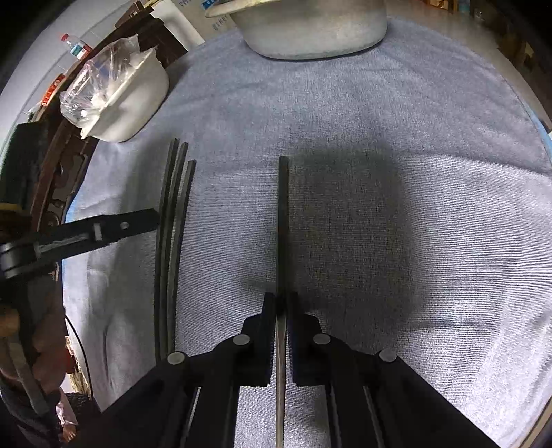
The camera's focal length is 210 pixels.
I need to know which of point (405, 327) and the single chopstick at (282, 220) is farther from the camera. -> the single chopstick at (282, 220)
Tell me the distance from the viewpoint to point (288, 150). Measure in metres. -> Approximately 0.162 metres.
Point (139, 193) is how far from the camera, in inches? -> Close to 8.7 inches.
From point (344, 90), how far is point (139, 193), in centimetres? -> I get 26.2 centimetres.
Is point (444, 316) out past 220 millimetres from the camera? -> no
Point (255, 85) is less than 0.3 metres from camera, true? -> yes
